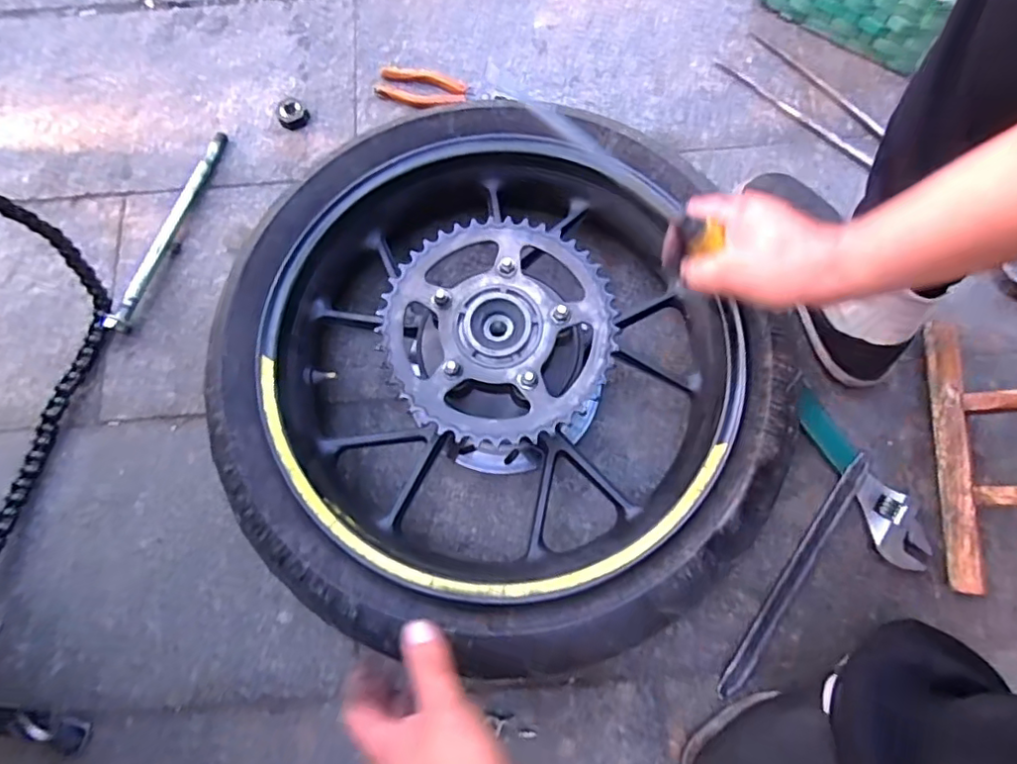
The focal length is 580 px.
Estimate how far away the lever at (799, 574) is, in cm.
59.0
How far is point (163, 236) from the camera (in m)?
0.699
